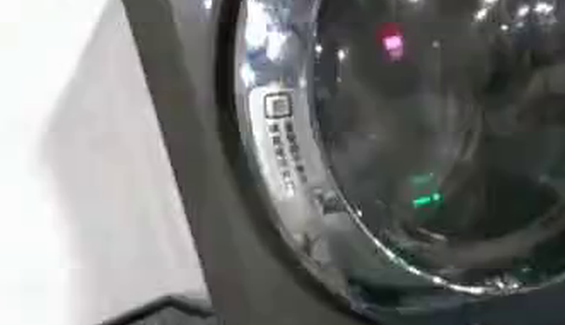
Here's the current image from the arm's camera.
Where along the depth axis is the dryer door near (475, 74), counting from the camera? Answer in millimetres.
616
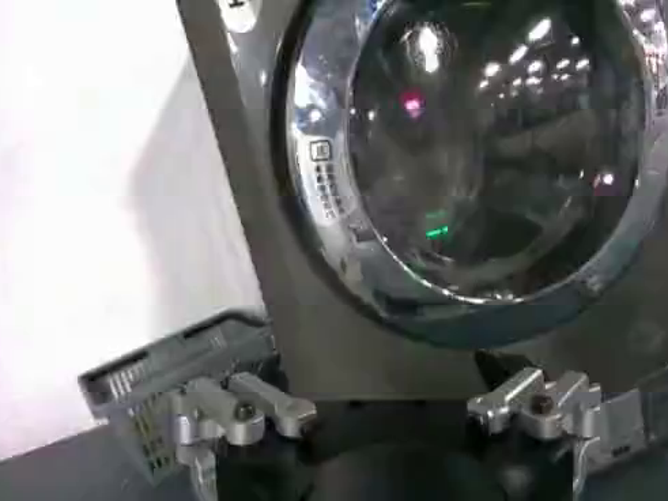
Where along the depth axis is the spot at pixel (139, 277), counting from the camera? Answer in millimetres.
1378
